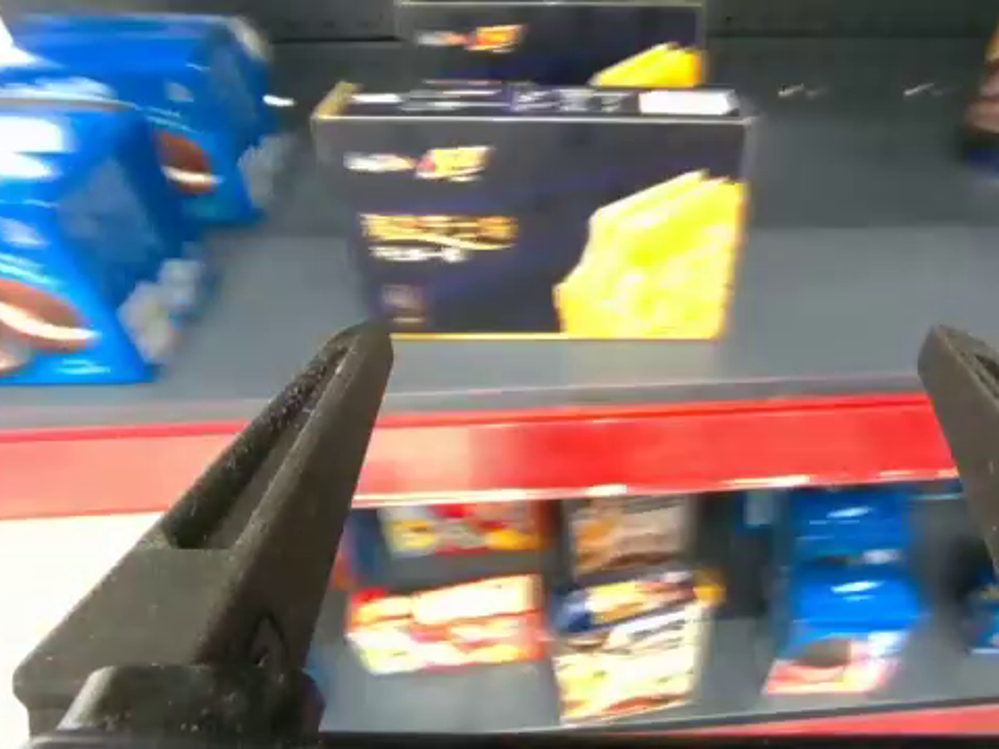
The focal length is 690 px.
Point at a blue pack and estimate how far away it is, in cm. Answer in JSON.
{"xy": [57, 242], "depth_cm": 24.8}
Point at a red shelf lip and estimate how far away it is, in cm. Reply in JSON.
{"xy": [714, 446], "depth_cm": 31.2}
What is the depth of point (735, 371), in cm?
32.0
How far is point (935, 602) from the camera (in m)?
0.660
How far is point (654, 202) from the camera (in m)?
0.279
